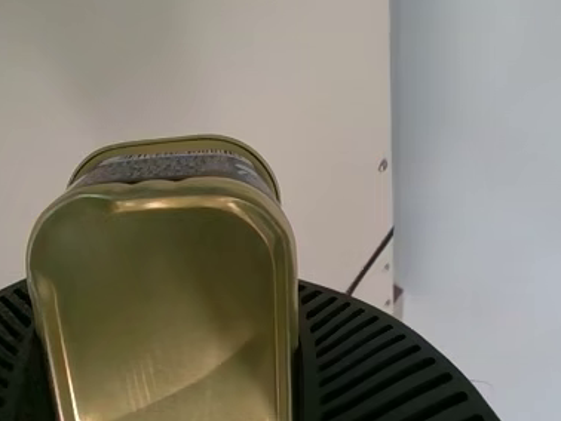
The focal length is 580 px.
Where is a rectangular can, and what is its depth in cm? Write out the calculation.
Location: (163, 260)
Endpoints: (49, 371), (290, 355)
Apparent size = √((290 - 49)² + (371 - 355)²) = 242 px
Real size ≈ 4.6 cm
Depth = focal length · real size / apparent size = 580 · 4.6 / 242 = 11.0 cm
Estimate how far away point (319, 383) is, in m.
0.10
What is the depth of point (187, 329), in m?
0.11
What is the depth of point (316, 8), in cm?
39.7
